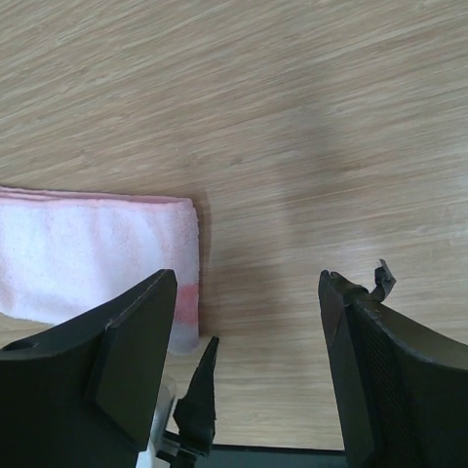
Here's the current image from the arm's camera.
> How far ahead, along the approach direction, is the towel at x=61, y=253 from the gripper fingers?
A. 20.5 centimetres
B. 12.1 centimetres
B
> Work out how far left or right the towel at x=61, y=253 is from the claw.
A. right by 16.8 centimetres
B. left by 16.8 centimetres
B
